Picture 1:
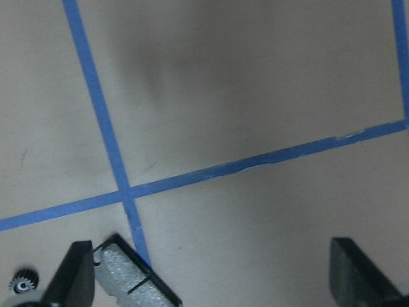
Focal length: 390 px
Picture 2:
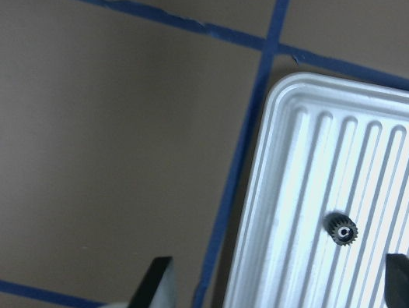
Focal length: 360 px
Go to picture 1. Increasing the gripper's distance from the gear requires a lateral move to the right.
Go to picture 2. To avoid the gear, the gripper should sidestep left.
